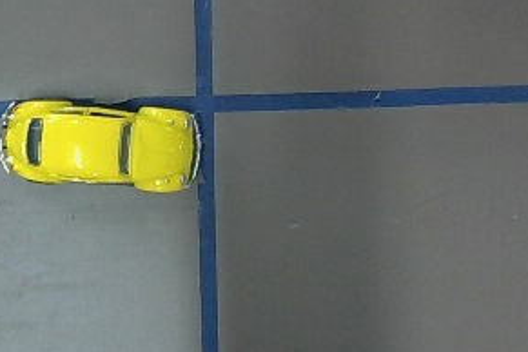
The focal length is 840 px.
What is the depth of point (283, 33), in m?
0.493
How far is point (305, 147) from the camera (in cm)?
49.9
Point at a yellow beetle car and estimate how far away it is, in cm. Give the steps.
Position in the image: (53, 142)
Edge pixels: (0, 138), (197, 152)
Span in the image = √((197 − 0)² + (152 − 138)²) = 197 px
Real span ≈ 11.2 cm
Distance from the camera = focal length × real span / span in the image = 840 × 11.2 / 197 = 47.8 cm
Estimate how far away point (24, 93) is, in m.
0.493
